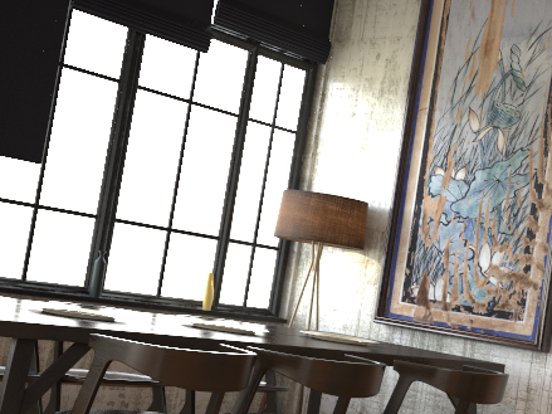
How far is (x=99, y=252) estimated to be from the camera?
8.49 meters

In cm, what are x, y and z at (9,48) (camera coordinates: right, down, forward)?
(-181, -109, 793)

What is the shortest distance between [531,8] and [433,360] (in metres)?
3.10

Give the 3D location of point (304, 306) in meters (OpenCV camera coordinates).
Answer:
(0.25, 0.86, 9.72)

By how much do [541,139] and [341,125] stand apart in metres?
2.15

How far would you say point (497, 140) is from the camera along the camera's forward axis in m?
8.42

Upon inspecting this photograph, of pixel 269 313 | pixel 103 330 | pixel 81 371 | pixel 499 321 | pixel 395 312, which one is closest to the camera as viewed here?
pixel 103 330

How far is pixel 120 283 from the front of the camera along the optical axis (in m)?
8.75

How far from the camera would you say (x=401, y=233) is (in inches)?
353

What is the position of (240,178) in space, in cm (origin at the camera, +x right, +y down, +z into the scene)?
(-29, -24, 951)

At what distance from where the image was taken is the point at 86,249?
8536 mm

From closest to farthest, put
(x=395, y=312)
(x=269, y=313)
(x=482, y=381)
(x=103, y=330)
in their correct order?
(x=103, y=330) < (x=482, y=381) < (x=395, y=312) < (x=269, y=313)

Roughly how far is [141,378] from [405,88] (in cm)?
352

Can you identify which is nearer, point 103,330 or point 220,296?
point 103,330

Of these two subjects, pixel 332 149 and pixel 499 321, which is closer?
pixel 499 321

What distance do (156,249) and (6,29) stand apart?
208 cm

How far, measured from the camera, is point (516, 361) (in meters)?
8.05

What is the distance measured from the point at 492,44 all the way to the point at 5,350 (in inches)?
167

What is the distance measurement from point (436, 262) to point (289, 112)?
2063 mm

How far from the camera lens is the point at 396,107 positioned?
367 inches

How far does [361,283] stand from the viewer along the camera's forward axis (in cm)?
929

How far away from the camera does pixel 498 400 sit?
6.31 meters
